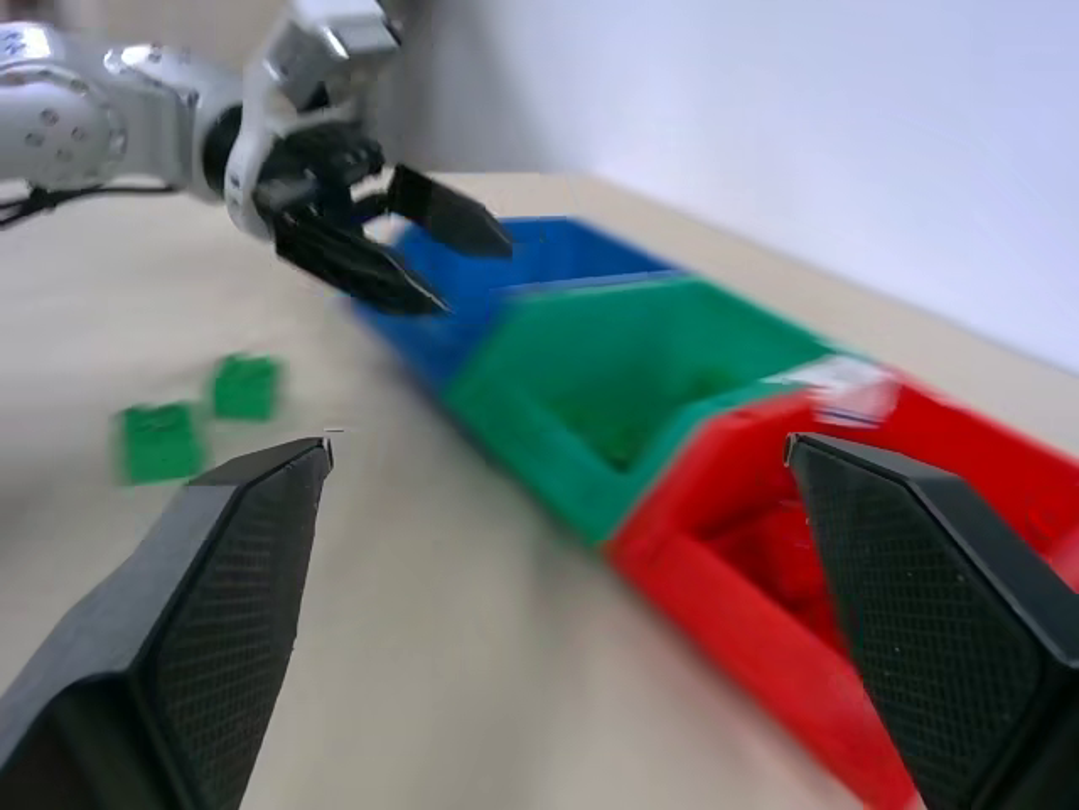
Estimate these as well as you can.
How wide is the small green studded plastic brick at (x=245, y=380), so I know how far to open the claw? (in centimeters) 3.1
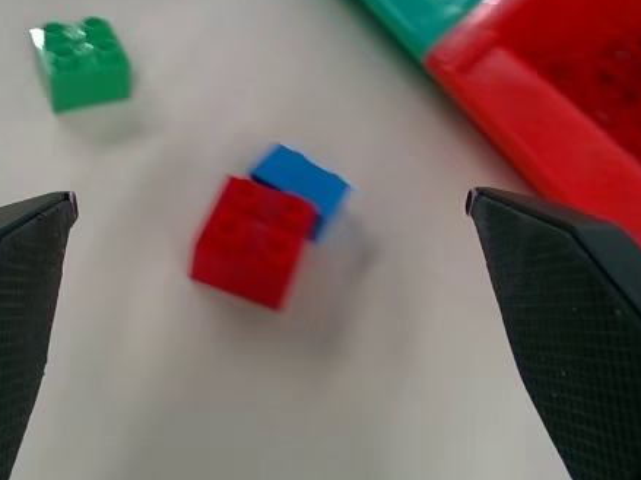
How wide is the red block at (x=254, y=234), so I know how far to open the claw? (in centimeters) 2.9
